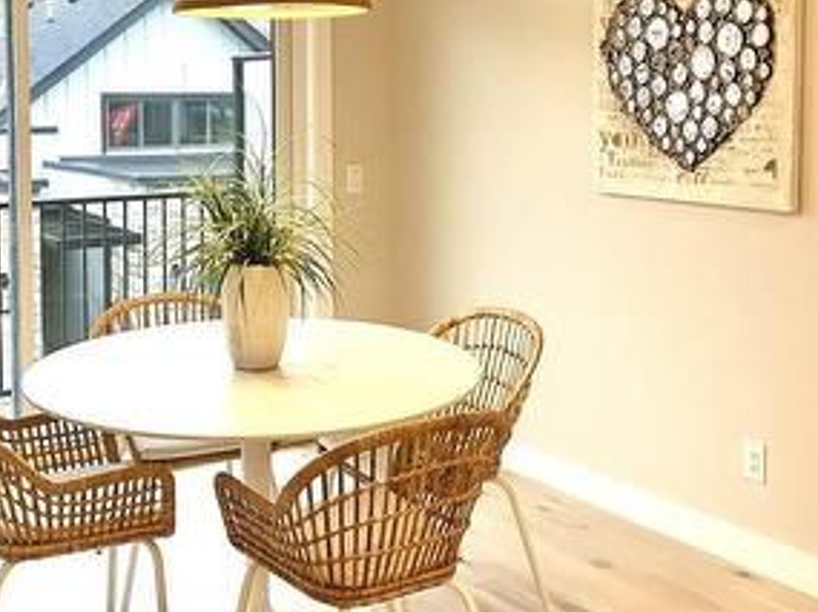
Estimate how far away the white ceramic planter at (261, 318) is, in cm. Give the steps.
Endpoints: (256, 265), (256, 372)
True size ≈ 25.9 cm
Apparent size = 372 - 265 = 107 px
Focal length ≈ 1090 px
Depth = focal length × true size / apparent size = 1090 × 25.9 / 107 = 263.8 cm
